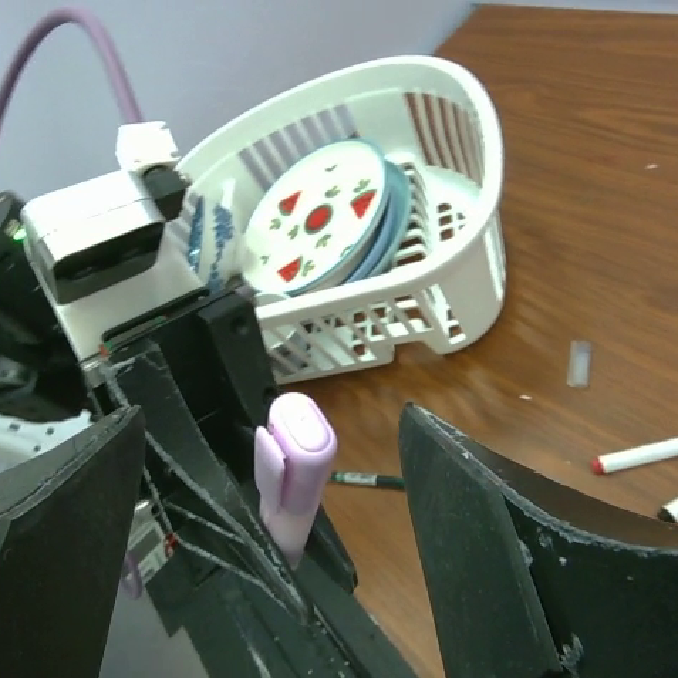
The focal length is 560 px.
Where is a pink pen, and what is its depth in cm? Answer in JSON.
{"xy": [293, 451], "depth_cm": 15.5}
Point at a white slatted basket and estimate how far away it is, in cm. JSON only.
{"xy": [422, 107], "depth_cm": 59.0}
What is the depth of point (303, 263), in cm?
60.8
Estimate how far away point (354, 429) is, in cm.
55.7
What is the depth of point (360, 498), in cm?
51.5
